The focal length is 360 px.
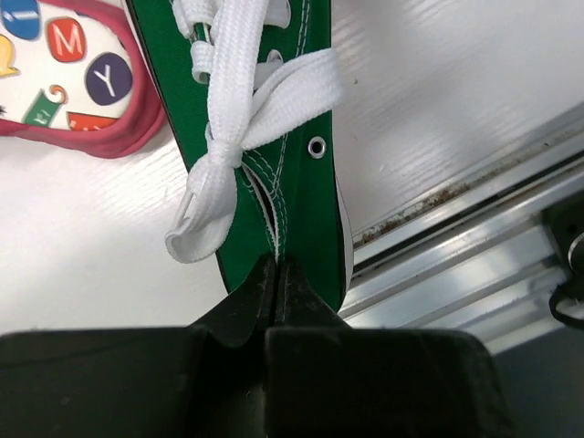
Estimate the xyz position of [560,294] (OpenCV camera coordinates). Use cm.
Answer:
(16.3, 4.3, 21.6)

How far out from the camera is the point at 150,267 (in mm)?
251

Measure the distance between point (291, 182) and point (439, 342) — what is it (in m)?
0.102

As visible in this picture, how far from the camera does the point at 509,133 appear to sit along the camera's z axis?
20.5cm

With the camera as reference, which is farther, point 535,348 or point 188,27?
point 535,348

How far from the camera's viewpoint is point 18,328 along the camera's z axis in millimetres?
276

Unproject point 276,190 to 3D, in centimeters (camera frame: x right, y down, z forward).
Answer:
(-0.6, -1.2, 12.9)

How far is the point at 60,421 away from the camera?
2.9 cm

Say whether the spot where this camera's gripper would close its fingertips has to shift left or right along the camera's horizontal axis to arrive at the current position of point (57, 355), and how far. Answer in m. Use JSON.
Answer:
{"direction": "left", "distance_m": 0.016}

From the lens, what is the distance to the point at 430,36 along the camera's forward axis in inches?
7.75

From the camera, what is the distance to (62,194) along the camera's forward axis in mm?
244

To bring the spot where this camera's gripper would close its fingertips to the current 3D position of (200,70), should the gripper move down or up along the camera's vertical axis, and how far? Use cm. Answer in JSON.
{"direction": "up", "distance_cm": 6.3}

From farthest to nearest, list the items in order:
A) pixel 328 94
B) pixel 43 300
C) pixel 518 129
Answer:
pixel 43 300 → pixel 518 129 → pixel 328 94

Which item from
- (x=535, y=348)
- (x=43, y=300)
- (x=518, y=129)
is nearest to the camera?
(x=518, y=129)

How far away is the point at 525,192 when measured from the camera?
0.216 metres

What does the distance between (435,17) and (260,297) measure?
187mm

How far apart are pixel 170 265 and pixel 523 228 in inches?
9.10

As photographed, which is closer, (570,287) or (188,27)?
(188,27)

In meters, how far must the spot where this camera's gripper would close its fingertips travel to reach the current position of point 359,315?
0.115

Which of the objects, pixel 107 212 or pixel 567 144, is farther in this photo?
pixel 107 212

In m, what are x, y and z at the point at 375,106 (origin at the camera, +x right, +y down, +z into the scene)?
(0.048, -0.069, 0.209)

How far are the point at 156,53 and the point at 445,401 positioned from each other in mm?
130

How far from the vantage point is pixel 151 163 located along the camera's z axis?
232mm

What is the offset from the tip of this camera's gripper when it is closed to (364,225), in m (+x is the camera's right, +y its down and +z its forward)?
(0.051, -0.015, 0.079)

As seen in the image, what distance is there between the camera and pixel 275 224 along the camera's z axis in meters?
0.133

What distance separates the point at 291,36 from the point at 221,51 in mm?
29

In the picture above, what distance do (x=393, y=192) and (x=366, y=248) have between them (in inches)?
1.61
